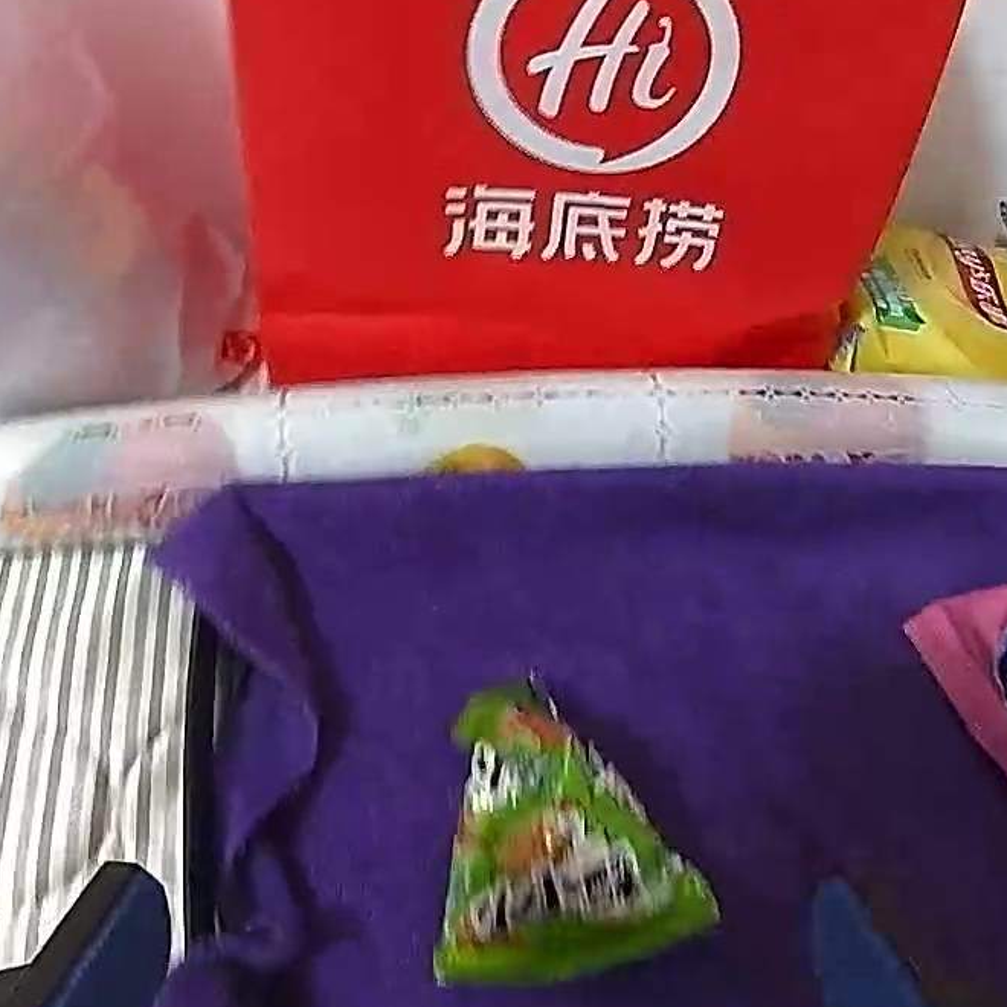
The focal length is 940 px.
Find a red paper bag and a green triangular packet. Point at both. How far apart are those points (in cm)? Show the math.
Red paper bag: at (585, 25), depth ~ 23.7 cm
Green triangular packet: at (569, 864), depth ~ 21.3 cm
Gap in the image plane ~ 23.3 cm
Depth gap = 23.7 - 21.3 = 2.4 cm
Straight-line distance = sqrt(gap in the image plane**2 + depth gap**2) = sqrt(23.3**2 + 2.4**2) = 23.4 cm
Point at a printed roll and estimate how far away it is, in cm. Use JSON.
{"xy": [508, 452], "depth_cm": 29.6}
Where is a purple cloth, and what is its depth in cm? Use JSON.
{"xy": [661, 604], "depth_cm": 31.0}
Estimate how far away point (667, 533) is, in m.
0.313
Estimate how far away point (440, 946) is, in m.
0.232
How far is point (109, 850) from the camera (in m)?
0.251
